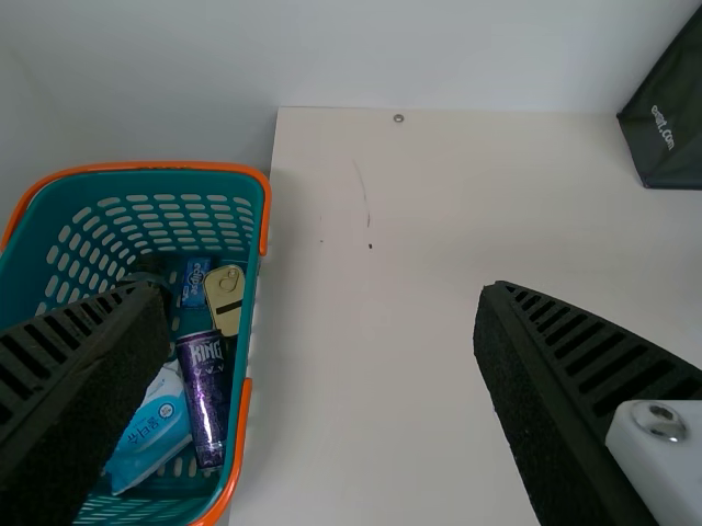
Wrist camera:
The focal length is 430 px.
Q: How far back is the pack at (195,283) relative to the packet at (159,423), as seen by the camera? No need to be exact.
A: 10 centimetres.
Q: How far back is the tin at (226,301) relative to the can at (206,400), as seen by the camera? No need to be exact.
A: 8 centimetres.
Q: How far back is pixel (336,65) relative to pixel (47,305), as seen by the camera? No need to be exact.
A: 7 centimetres.
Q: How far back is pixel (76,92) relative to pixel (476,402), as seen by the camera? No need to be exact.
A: 16 centimetres.
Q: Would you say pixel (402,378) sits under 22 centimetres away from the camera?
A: No.
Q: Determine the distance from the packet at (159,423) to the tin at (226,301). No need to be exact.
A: 16 centimetres.
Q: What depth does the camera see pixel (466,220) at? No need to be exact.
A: 52 centimetres.
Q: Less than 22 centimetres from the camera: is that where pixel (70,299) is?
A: No.
